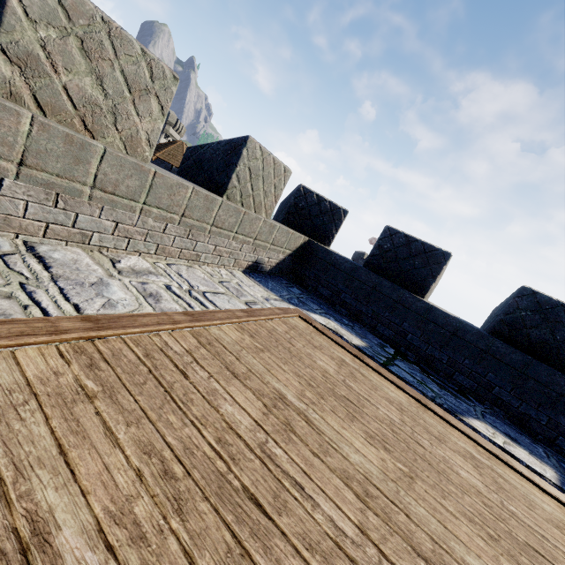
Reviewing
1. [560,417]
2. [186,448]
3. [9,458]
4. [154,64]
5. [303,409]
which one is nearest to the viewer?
[9,458]

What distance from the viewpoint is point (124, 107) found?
278 cm

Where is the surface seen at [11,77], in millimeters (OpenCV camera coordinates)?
(-2052, -1557, 2143)

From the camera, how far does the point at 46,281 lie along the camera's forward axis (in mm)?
2090

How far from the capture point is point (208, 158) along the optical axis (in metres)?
4.45

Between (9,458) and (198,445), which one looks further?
(198,445)

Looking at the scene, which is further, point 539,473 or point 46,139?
point 539,473

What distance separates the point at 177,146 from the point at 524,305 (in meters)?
28.9

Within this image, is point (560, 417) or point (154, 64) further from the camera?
point (560, 417)

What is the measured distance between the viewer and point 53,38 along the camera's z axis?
2203mm

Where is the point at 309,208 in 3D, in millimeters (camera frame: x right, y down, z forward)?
(616, -1687, 6465)

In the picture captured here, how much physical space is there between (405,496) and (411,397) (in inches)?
69.6

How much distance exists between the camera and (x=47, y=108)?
7.77ft

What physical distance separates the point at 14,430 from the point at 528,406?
5.98m

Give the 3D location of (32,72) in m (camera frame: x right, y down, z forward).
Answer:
(-1.96, -1.64, 2.21)

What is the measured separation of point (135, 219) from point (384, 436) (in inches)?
129

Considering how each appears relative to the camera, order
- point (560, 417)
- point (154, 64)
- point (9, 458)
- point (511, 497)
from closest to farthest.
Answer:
point (9, 458) → point (511, 497) → point (154, 64) → point (560, 417)

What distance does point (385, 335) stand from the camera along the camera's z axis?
17.9 feet

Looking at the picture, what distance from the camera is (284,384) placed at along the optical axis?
2.34 metres

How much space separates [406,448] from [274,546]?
1579 millimetres

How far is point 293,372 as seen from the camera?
8.50 ft

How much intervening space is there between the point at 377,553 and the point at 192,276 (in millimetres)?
3114

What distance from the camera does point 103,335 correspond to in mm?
1818
